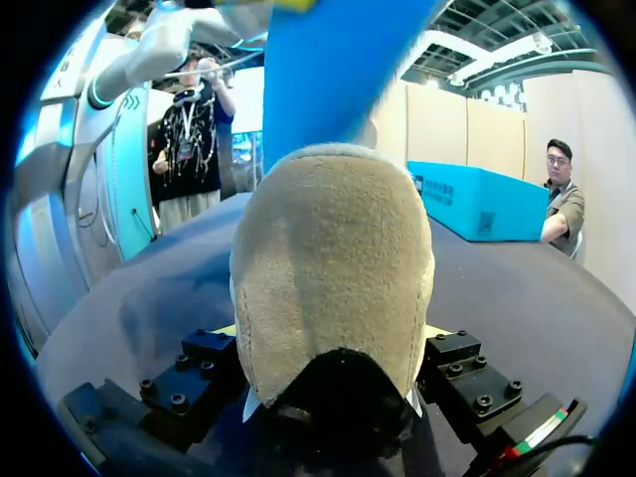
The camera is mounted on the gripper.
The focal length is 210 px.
> The spot at column 422, row 140: less than 300 centimeters from camera? Write 1 for yes and 0 for no.
1
> i need the depth for the spot at column 442, row 182
Tell me briefly.
The spot at column 442, row 182 lies at roughly 42.0 centimeters from the camera.
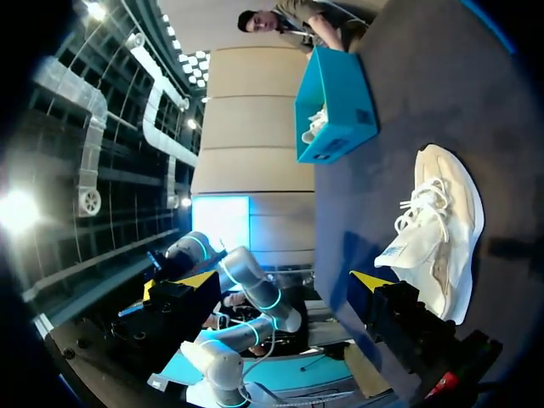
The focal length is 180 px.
> The spot at column 198, row 123: less than 300 centimeters from camera? Write 1 for yes and 0 for no.
0
> i need the depth for the spot at column 178, row 174
Tell me briefly.
The spot at column 178, row 174 lies at roughly 610.6 centimeters from the camera.
